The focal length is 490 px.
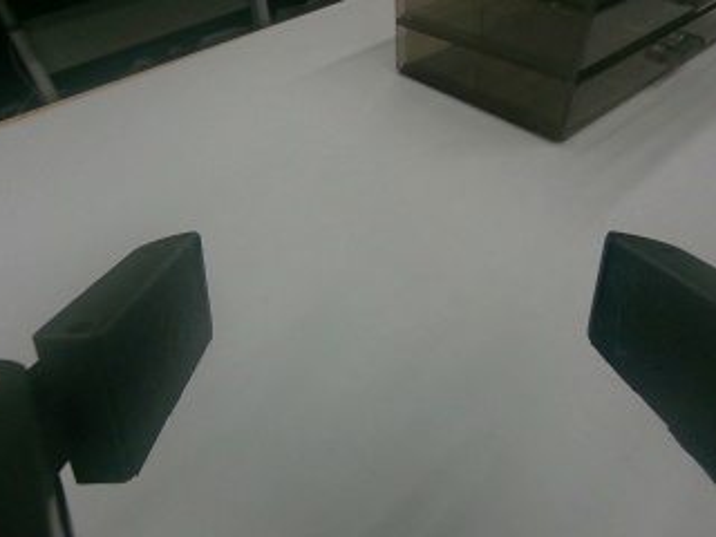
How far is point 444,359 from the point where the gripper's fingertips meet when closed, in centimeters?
7.4

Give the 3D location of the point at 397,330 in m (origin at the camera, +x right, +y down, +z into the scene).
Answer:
(0.015, 0.024, 0.186)

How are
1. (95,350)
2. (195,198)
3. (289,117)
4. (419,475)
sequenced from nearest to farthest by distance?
(95,350), (419,475), (195,198), (289,117)

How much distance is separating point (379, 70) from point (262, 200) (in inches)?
6.27

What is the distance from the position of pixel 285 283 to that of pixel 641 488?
14.4cm

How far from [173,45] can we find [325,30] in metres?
1.870

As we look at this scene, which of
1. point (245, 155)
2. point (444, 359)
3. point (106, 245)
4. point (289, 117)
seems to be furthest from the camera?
point (289, 117)

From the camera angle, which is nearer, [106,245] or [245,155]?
[106,245]

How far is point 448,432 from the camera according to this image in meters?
0.156

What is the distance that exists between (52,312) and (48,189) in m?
0.099

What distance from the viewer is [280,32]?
0.414 metres

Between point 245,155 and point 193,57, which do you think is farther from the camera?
point 193,57

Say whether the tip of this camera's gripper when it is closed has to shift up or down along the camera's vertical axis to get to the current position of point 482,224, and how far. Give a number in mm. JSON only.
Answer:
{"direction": "up", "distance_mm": 22}

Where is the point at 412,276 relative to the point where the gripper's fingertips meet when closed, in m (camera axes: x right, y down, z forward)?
(0.011, 0.001, 0.094)

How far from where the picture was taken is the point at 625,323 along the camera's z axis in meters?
0.089

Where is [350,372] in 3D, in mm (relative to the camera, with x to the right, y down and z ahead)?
(-3, 37, 174)

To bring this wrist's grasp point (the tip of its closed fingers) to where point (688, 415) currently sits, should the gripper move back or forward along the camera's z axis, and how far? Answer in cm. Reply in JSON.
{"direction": "back", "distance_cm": 3.6}

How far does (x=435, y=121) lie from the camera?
294 millimetres

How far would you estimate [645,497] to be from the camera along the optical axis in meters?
0.138

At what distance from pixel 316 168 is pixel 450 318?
0.122 metres

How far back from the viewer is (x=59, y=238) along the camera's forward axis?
0.779 ft

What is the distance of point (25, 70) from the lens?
4.495 ft

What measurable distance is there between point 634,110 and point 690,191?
8.1 centimetres

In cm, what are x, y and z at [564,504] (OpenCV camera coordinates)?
(6.0, 6.8, 13.8)

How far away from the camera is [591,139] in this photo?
0.271 metres

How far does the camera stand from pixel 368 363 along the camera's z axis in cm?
17.6

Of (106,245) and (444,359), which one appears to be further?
(106,245)
